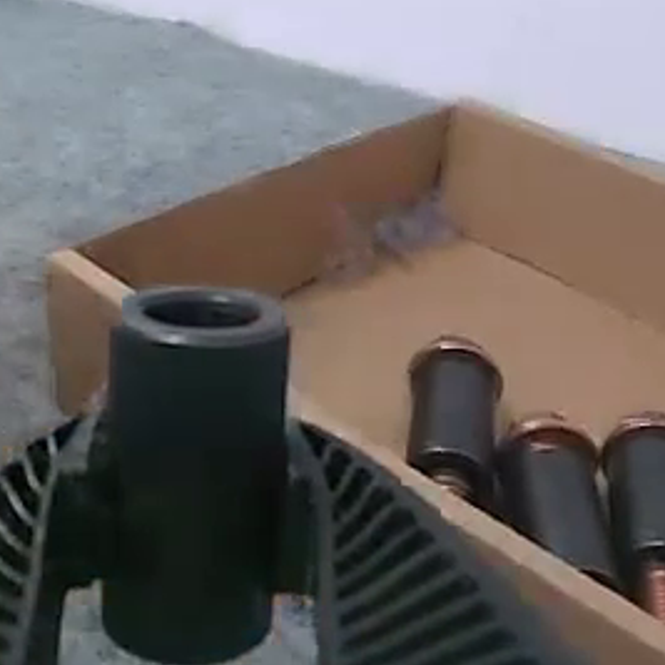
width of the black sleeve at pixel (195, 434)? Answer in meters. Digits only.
0.021
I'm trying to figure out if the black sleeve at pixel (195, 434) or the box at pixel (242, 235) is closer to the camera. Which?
black sleeve
